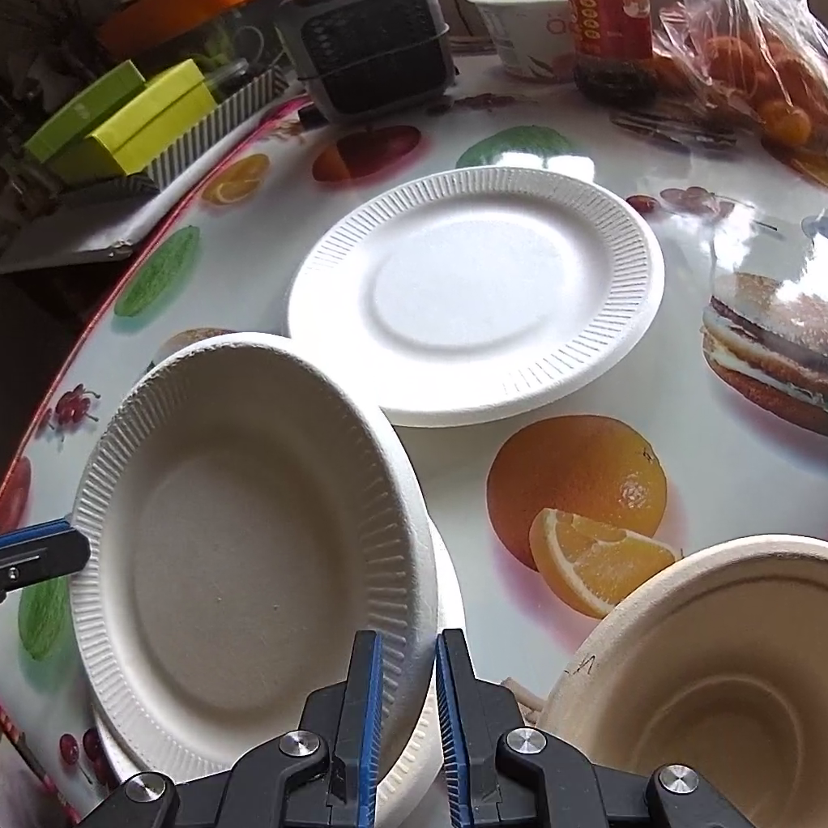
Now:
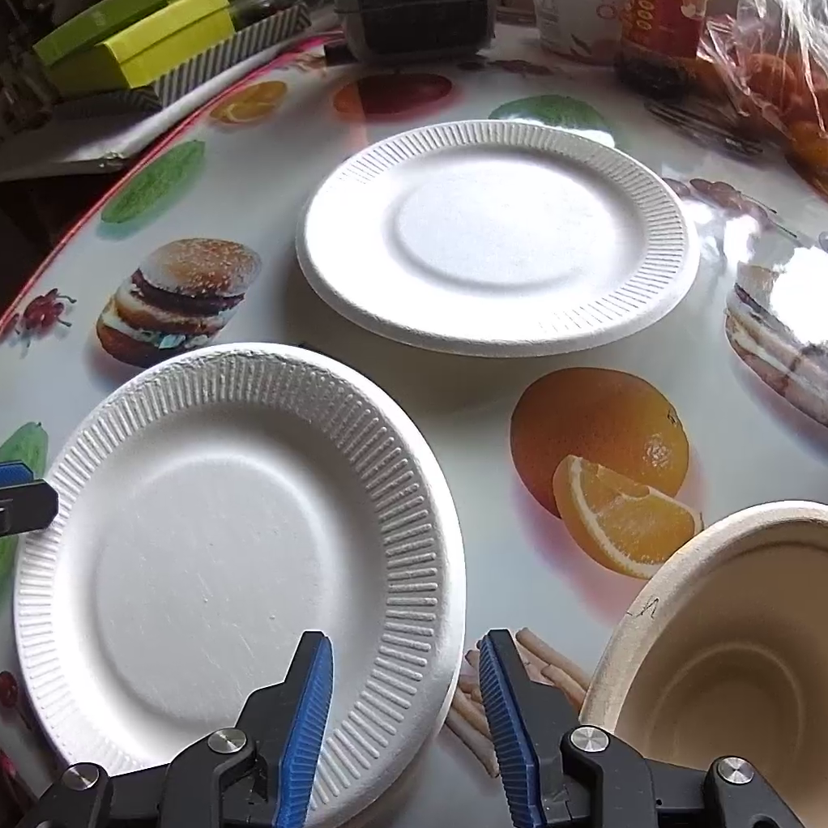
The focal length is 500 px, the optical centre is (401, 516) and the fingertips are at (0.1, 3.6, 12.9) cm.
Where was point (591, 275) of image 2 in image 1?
[557, 320]
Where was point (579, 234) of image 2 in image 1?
[545, 277]
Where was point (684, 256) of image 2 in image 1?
[648, 283]
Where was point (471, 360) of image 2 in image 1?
[447, 430]
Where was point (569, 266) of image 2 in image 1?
[536, 315]
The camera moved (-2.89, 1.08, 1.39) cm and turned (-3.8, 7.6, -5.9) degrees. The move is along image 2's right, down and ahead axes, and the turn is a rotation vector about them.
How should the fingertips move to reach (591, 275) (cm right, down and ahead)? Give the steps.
Same point in image 1: (557, 320)
Lens distortion: too large to triangulate
Depth ≈ 17.5 cm
Right of the camera ≈ 7.7 cm
Down from the camera ≈ -9.8 cm
Offset = (right, down, depth) − fingertips = (7.7, -9.8, 17.5) − (0.1, 3.6, 12.9) = (7.6, -13.4, 4.6) cm
If I closed now, would that point be between the fingertips? no
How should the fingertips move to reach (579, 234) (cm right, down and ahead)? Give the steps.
Same point in image 1: (545, 277)
Lens distortion: too large to triangulate
Depth ≈ 18.5 cm
Right of the camera ≈ 7.9 cm
Down from the camera ≈ -12.5 cm
Offset = (right, down, depth) − fingertips = (7.9, -12.5, 18.5) − (0.1, 3.6, 12.9) = (7.8, -16.1, 5.6) cm
If I closed now, would that point be between the fingertips? no
